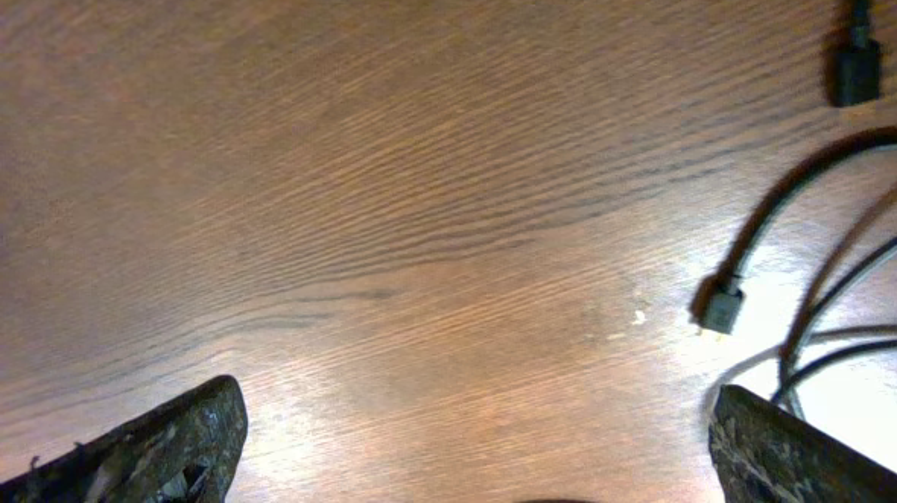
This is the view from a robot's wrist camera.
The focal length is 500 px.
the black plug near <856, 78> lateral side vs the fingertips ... right
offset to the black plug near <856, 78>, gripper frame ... right: 138 mm; up: 46 mm; forward: 117 mm
